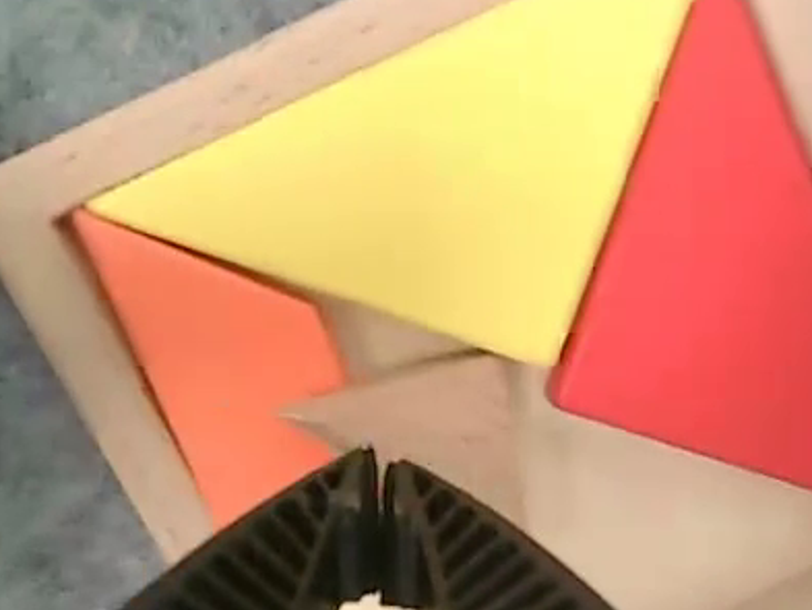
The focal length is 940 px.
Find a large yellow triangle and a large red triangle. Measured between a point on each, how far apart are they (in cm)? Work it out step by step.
Large yellow triangle: pixel (439, 189), depth ≈ 13.3 cm
Large red triangle: pixel (724, 342), depth ≈ 14.0 cm
Gap in the image plane ≈ 4.8 cm
Depth gap = 14.0 − 13.3 = 0.7 cm
Total distance = √(gap in the image plane² + depth gap²) = √(4.8² + 0.7²) = 4.9 cm
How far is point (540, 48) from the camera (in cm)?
13.1
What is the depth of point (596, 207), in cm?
13.5
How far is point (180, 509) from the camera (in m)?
0.137
